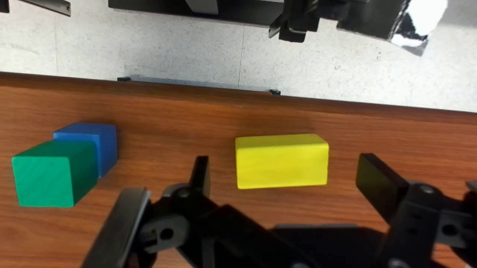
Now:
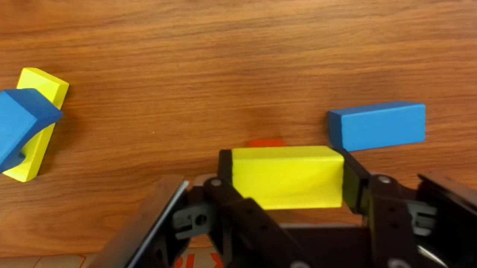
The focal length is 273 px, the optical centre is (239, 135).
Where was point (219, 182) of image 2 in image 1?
on the gripper
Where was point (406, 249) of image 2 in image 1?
on the gripper
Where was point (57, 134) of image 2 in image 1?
out of view
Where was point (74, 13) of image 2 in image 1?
[52, 247]
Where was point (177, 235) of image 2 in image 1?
on the gripper
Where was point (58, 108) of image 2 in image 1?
out of view
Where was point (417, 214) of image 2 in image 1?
on the gripper
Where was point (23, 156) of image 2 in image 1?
out of view
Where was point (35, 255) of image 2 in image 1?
out of view
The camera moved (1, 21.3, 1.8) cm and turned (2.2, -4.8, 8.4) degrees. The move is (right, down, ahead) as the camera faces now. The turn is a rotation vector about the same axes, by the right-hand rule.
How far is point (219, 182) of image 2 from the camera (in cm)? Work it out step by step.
In image 1: it moves with the camera, so can't triangulate
Estimated depth ≈ 12.1 cm
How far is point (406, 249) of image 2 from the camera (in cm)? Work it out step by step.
In image 1: it moves with the camera, so can't triangulate
Estimated depth ≈ 7.5 cm
